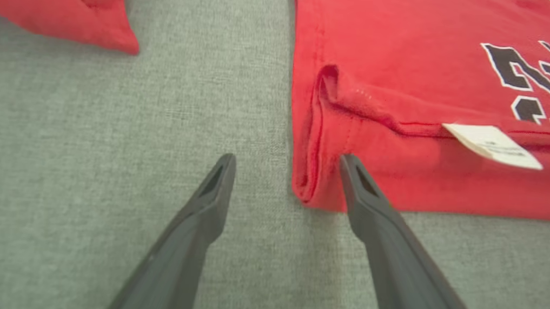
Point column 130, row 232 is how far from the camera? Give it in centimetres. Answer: Approx. 9.1 cm
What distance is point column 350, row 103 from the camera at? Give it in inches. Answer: Approx. 4.5 in
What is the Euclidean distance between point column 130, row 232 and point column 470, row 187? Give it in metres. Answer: Approx. 0.147 m
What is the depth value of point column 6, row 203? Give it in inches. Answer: Approx. 3.5 in
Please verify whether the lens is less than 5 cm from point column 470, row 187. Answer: No
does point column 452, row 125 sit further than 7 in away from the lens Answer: No
